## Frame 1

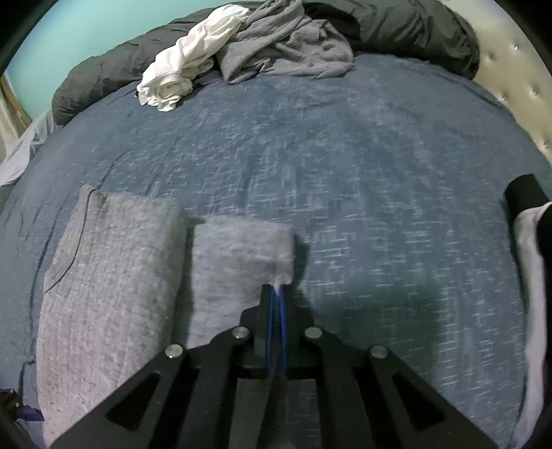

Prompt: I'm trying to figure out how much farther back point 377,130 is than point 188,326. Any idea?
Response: 86 millimetres

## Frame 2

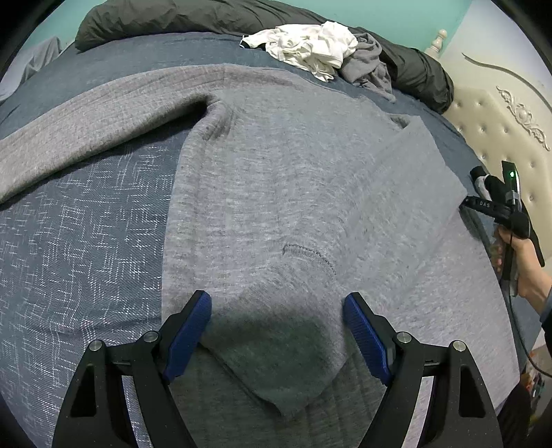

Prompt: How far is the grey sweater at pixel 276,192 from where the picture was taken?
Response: 152 millimetres

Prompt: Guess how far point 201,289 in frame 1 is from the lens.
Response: 119 millimetres

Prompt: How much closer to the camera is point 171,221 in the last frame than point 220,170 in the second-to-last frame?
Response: 68 millimetres

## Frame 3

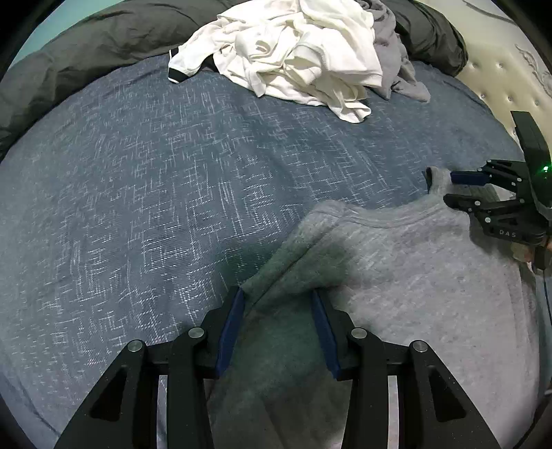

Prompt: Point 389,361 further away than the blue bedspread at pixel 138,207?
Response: Nope

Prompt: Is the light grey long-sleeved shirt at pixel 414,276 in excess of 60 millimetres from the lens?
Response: Yep

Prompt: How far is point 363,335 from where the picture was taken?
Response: 73 millimetres

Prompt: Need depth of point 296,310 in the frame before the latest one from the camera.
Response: 106 millimetres

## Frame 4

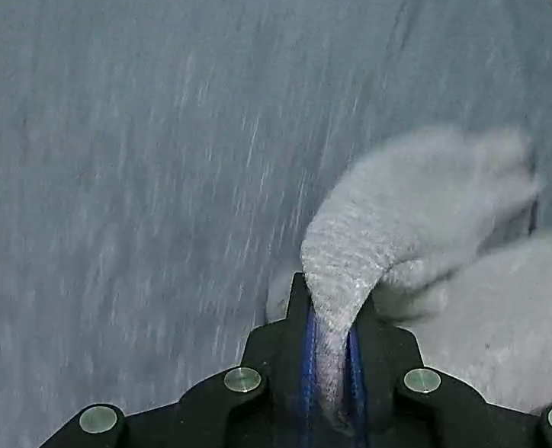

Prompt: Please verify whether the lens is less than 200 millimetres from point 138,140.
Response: Nope

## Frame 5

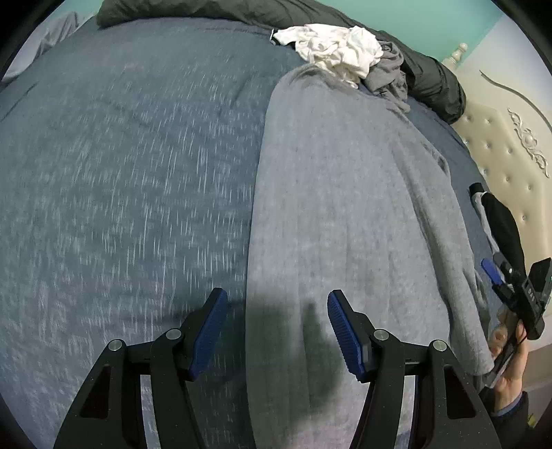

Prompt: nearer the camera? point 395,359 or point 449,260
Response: Point 395,359

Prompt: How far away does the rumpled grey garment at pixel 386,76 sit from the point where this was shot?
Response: 465 millimetres

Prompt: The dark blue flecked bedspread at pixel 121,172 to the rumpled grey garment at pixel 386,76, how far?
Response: 738 millimetres

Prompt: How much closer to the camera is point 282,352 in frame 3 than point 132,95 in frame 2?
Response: 57 millimetres

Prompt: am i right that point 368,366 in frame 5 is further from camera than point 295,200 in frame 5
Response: Nope

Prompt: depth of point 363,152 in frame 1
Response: 179 millimetres

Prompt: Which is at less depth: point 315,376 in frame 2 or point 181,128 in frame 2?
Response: Point 315,376 in frame 2

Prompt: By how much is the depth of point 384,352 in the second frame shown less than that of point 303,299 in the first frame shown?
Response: 62 millimetres

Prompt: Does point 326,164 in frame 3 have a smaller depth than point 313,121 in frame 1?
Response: Yep

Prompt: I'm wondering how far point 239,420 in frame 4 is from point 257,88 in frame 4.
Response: 272 millimetres

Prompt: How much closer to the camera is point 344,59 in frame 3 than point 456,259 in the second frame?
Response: 28 millimetres

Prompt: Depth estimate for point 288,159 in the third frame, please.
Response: 176 millimetres

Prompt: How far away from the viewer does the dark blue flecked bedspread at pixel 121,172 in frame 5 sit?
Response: 149 millimetres

